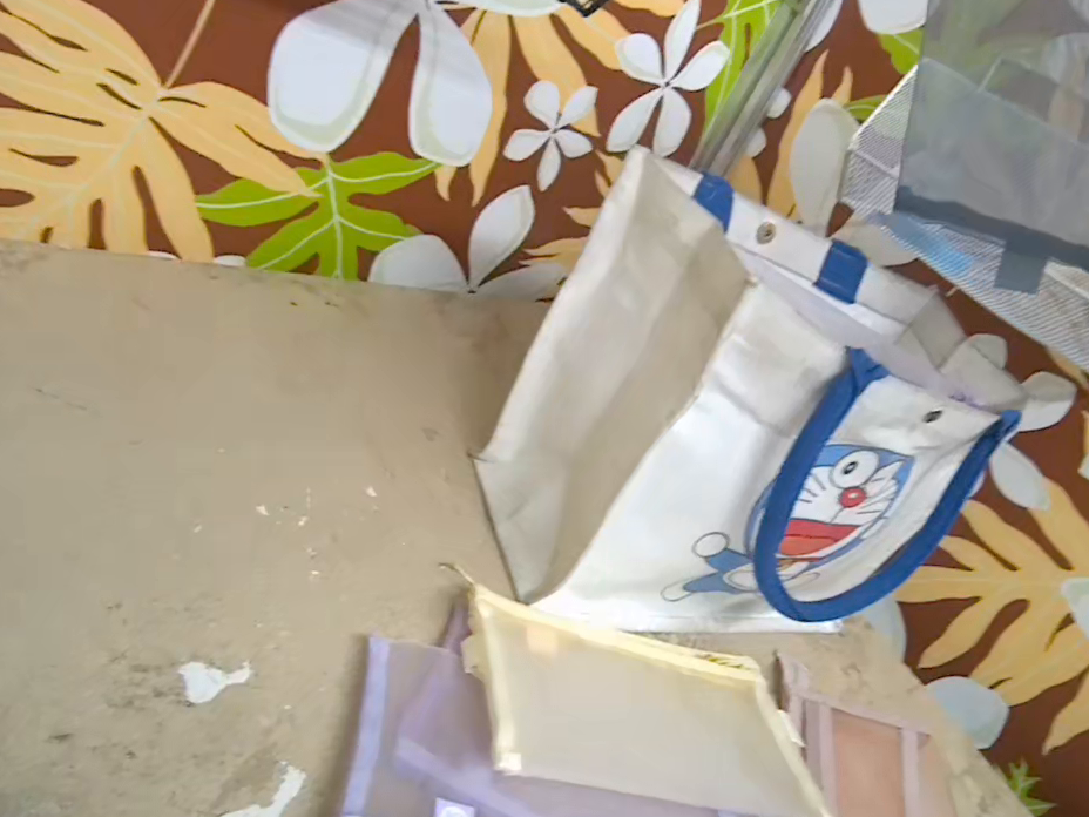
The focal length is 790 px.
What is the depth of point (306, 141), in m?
0.581
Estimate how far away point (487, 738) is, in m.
0.403
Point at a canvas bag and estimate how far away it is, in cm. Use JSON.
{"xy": [739, 371], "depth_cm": 41.4}
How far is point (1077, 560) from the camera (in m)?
0.664
